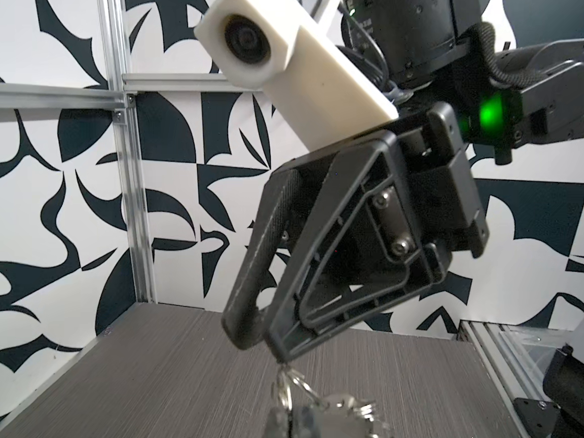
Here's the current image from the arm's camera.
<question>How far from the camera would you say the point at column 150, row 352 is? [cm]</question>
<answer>60.7cm.</answer>
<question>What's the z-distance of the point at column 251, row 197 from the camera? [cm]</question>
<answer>73.1cm.</answer>
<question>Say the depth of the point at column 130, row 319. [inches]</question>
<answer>27.8in.</answer>
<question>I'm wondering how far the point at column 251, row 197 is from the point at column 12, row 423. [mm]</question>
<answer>514mm.</answer>
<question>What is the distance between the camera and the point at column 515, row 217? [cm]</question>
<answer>66.0cm.</answer>
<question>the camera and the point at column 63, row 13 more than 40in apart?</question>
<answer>Nope.</answer>
